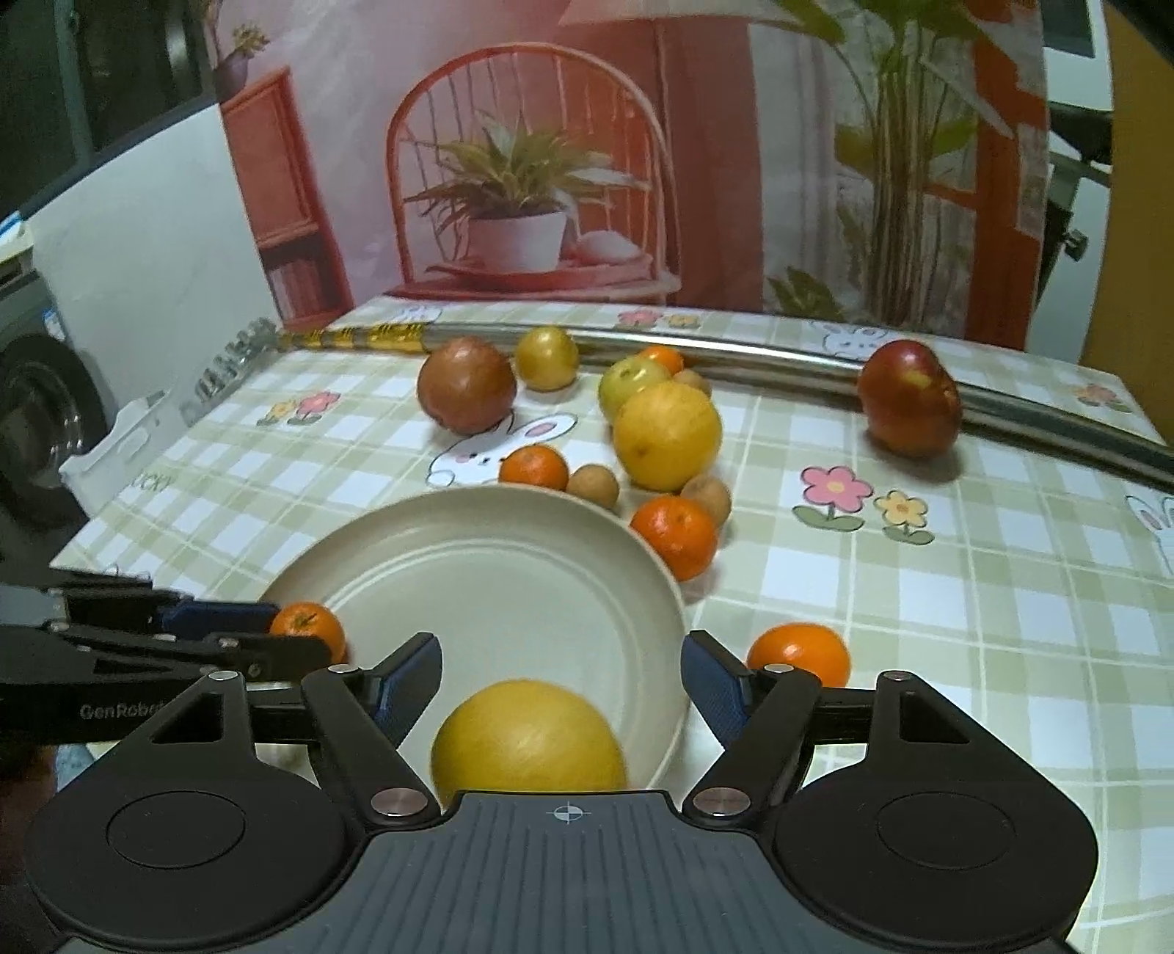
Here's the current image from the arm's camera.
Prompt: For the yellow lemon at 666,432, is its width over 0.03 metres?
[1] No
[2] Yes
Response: [2]

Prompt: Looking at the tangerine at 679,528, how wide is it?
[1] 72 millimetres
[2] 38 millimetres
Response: [2]

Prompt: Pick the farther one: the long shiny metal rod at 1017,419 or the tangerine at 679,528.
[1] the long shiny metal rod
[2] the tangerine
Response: [1]

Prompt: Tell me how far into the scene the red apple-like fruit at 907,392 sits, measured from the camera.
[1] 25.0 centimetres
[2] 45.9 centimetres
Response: [1]

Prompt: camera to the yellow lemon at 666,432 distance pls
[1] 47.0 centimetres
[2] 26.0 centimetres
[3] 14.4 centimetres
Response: [2]

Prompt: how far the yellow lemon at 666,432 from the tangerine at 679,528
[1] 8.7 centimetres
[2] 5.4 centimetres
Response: [2]

